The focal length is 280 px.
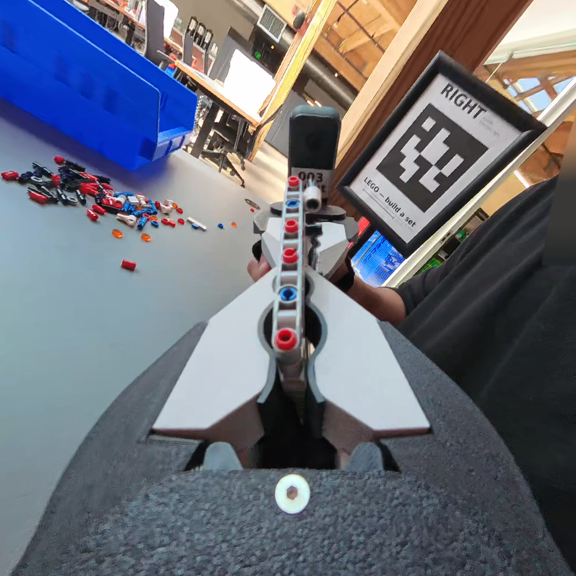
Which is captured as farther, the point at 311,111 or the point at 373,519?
the point at 311,111

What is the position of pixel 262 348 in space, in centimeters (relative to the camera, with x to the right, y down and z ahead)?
(-0.8, 1.8, 8.6)

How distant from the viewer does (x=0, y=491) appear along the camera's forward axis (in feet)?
0.34

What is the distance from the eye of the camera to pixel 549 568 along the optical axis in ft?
0.14

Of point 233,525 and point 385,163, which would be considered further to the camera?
point 385,163

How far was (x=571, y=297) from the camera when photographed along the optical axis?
210mm

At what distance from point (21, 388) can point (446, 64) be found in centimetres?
74.9

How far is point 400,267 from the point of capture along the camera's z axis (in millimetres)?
2381

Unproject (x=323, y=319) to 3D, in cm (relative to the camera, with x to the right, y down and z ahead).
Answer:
(1.2, 1.1, 9.8)

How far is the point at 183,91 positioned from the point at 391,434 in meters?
0.59

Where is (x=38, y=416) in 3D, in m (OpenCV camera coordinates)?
(-0.111, 0.058, 0.128)

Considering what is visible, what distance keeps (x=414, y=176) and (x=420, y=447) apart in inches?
25.48

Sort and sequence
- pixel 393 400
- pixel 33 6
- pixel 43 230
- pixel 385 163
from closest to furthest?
pixel 393 400 < pixel 43 230 < pixel 33 6 < pixel 385 163

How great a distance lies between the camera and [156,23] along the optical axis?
102.27 inches

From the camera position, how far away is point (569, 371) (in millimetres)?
187

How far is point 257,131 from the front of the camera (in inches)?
127.40

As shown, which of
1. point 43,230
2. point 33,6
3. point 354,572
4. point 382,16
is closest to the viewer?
point 354,572

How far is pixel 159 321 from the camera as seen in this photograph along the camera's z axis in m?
0.21

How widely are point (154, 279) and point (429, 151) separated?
58.7 cm

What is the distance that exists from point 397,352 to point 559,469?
18.6 cm

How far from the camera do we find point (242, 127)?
3009 mm

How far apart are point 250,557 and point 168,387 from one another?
1.72 inches

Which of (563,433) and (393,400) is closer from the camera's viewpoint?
(393,400)
